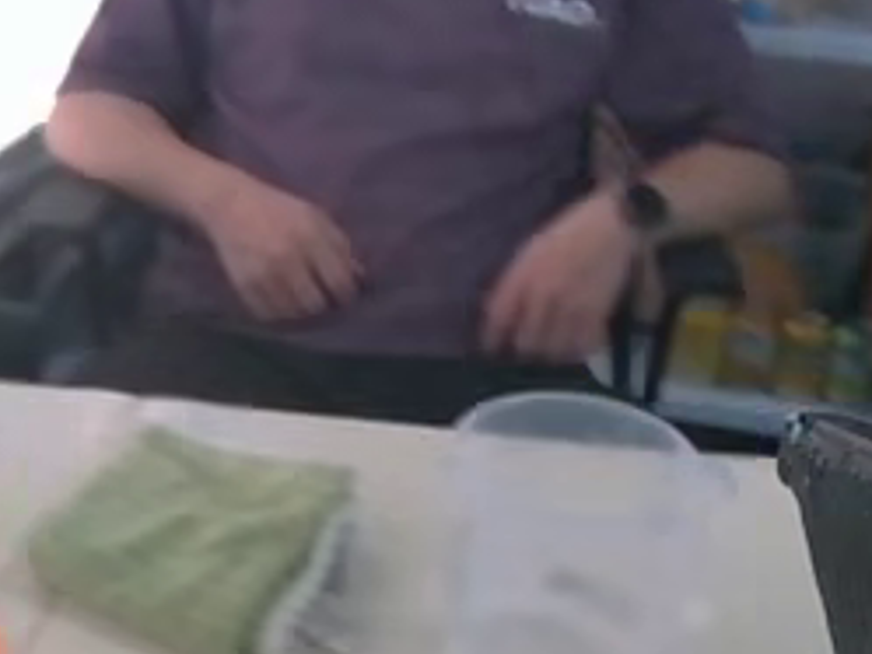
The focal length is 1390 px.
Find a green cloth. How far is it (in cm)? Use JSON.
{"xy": [194, 540], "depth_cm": 60.7}
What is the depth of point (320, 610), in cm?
60.9
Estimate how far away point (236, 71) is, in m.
1.184
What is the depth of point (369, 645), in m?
0.592
